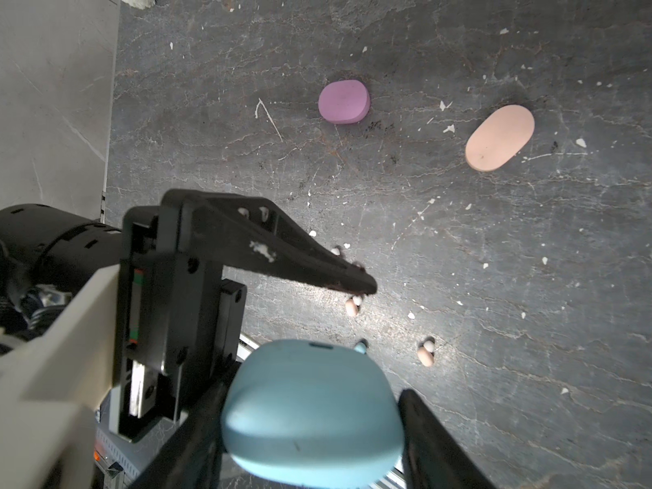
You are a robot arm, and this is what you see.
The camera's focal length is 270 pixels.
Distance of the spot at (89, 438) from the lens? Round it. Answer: 7 cm
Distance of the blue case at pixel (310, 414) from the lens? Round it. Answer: 8 cm
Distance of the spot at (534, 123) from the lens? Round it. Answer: 27 cm
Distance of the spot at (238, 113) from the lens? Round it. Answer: 40 cm
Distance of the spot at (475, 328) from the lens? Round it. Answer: 31 cm
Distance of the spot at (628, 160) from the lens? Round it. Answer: 25 cm
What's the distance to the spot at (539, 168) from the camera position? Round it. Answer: 28 cm
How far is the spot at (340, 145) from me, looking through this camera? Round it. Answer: 35 cm
